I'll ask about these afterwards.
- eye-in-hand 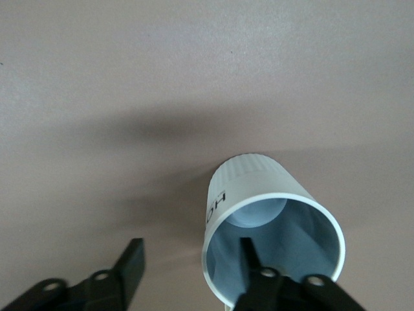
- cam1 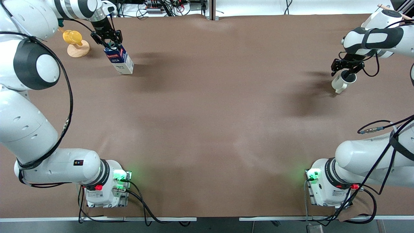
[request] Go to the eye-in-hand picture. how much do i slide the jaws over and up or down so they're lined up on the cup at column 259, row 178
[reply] 4.4 centimetres to the right; 4.6 centimetres up.
